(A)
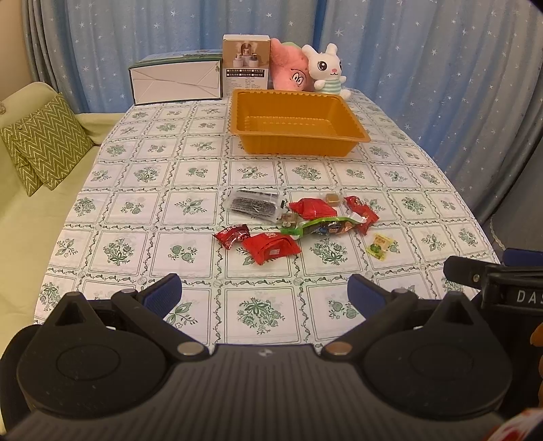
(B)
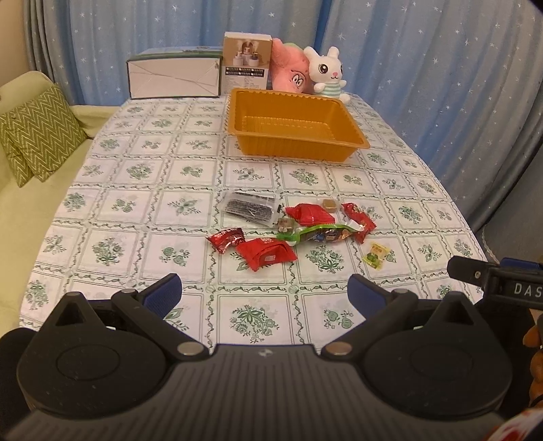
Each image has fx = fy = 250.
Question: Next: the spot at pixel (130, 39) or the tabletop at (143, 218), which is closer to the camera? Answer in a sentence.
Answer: The tabletop at (143, 218) is closer.

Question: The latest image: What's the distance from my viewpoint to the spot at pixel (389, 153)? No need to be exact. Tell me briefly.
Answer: About 564 millimetres from the camera.

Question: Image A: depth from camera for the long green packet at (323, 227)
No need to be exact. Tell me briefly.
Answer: Depth: 345 millimetres.

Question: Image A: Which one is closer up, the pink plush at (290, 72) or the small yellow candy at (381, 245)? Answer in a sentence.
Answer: That's the small yellow candy.

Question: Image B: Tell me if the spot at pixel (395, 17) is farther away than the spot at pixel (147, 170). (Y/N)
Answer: Y

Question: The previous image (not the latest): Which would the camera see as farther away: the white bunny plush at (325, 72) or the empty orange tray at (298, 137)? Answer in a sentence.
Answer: The white bunny plush is more distant.

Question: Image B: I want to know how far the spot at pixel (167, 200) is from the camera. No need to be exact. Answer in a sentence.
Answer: It's roughly 374 millimetres from the lens.

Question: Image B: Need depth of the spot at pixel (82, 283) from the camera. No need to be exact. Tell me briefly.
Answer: Around 258 millimetres.

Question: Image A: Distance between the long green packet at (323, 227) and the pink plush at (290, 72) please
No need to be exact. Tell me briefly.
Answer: About 531 millimetres, straight-line.

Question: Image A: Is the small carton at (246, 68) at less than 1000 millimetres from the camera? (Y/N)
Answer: Y

